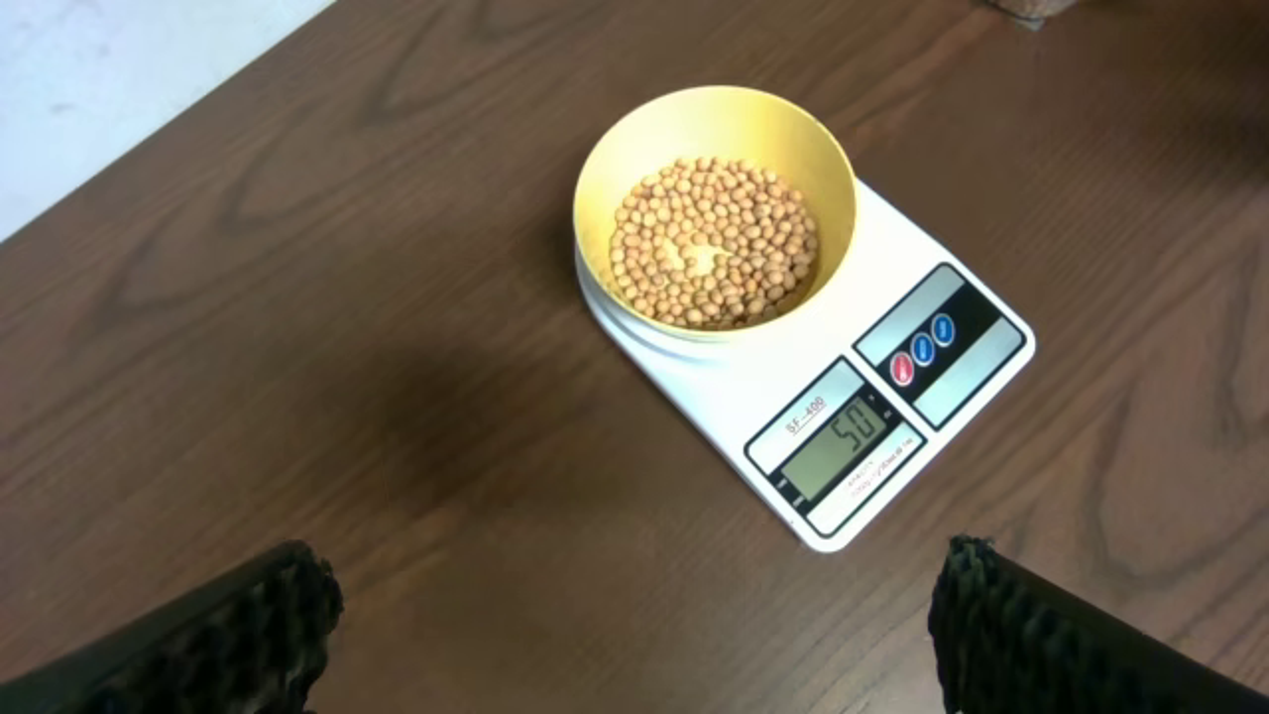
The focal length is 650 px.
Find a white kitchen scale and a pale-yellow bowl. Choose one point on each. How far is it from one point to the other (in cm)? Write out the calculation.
White kitchen scale: at (829, 407), depth ≈ 30.1 cm
Pale-yellow bowl: at (734, 121), depth ≈ 30.8 cm
Gap across the image ≈ 14.3 cm
Depth gap = 30.8 - 30.1 = 0.7 cm
Distance = √(gap across the image² + depth gap²) = √(14.3² + 0.7²) = 14.3 cm
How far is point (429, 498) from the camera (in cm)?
32.1
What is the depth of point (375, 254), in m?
0.376
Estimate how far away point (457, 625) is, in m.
0.299
